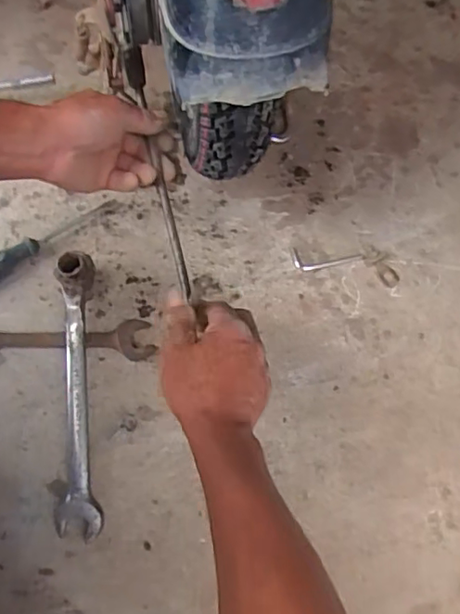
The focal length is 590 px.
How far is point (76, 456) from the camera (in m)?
0.555
